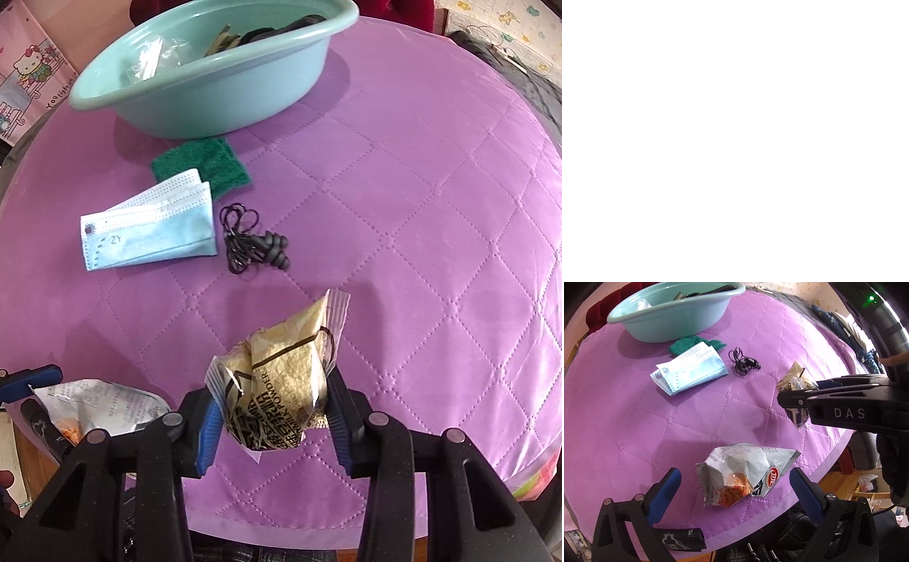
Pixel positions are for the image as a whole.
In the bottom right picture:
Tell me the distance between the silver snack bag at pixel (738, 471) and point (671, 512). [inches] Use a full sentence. The distance of the silver snack bag at pixel (738, 471) from point (671, 512) is about 4.2 in.
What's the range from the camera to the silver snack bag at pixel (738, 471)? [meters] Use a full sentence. The camera is separated from the silver snack bag at pixel (738, 471) by 0.097 m.
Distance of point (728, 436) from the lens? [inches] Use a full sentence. The estimated depth of point (728, 436) from the camera is 6.2 in.
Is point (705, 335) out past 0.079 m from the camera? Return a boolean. true
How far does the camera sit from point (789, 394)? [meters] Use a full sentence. The distance from the camera to point (789, 394) is 0.128 m.
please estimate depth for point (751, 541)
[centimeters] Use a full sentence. Along the camera's viewing axis, point (751, 541) is 13.2 cm out.
